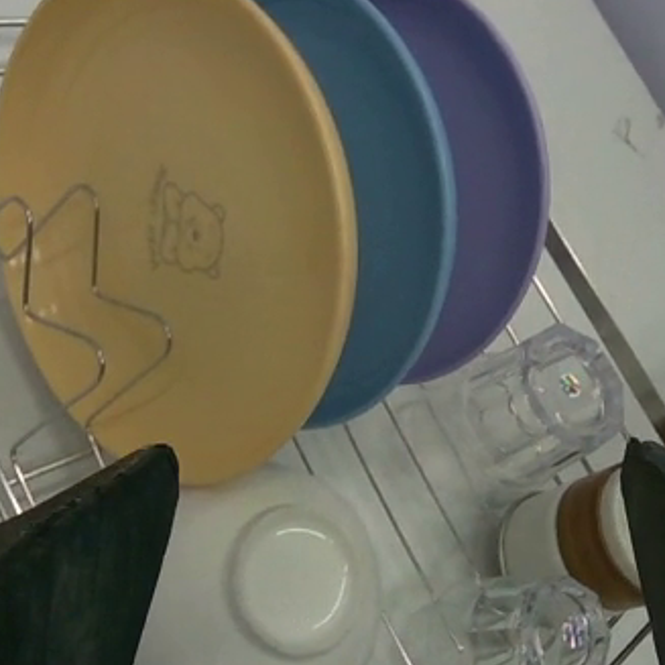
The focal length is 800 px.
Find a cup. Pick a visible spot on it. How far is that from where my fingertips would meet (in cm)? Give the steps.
Where the fingertips would meet: at (407, 440), depth ~ 14.8 cm
Cup: at (535, 405), depth ~ 37.9 cm
Ahead = object depth - fingertip depth = 37.9 - 14.8 = 23.1 cm
Right of the fingertips ~ 4.8 cm
Down from the fingertips ~ 2.2 cm
Total distance = sqrt(ahead**2 + right**2 + down**2) = sqrt(23.1**2 + 4.8**2 + 2.2**2) = 23.7 cm
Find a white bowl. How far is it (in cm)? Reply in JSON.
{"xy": [265, 613], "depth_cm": 27.9}
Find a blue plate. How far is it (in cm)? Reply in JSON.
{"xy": [369, 78], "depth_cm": 30.3}
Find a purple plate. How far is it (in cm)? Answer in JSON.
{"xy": [472, 74], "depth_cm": 34.0}
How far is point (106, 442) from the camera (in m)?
0.336
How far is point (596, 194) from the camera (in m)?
0.704
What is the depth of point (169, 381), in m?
0.314
